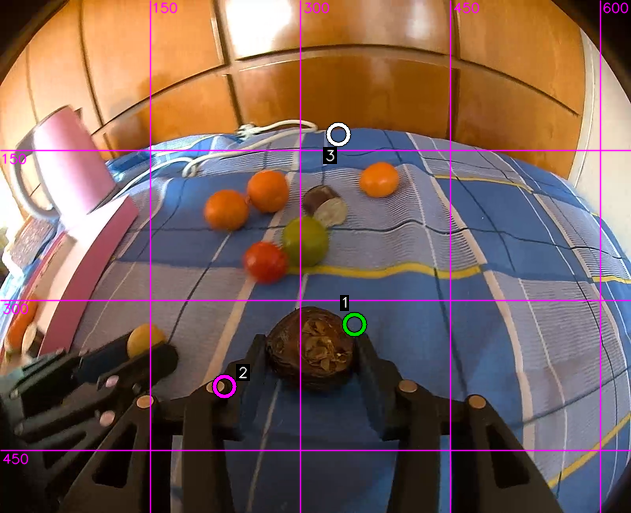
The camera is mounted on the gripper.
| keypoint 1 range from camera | 0.133 m |
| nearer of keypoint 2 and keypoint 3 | keypoint 2 |
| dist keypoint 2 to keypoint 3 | 0.358 m |
